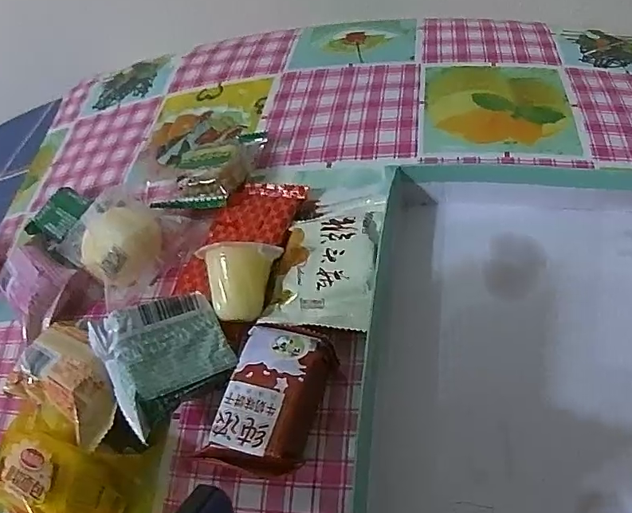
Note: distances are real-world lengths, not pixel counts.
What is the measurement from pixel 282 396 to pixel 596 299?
6.76 inches

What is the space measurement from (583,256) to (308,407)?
175 millimetres

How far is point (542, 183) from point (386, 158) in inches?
4.39

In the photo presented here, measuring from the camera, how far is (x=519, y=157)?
315 mm

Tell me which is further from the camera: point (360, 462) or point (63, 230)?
point (63, 230)

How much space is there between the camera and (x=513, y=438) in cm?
19.8

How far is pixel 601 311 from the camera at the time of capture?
22.6 centimetres

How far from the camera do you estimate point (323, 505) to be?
0.668ft

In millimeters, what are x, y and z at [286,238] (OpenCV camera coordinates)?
(-19, -11, 310)

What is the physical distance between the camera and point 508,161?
31.5 centimetres

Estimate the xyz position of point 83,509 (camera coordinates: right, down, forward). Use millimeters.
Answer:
(-121, 113, 198)

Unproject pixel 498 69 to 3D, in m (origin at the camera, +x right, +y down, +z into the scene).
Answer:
(0.145, -0.166, 0.379)

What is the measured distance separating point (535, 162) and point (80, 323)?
33.3cm

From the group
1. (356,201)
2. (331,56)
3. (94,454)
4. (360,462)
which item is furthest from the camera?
(331,56)

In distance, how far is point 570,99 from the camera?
341mm

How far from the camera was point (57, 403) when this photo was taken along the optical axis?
9.33 inches

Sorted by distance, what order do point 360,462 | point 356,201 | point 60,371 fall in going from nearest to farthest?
point 360,462 → point 60,371 → point 356,201

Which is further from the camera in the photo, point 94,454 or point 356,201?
point 356,201

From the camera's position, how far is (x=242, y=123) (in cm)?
40.5

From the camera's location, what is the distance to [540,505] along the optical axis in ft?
0.57

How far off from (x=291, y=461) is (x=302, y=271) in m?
0.10

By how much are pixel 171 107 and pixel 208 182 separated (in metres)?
0.18

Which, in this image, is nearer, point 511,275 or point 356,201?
point 511,275
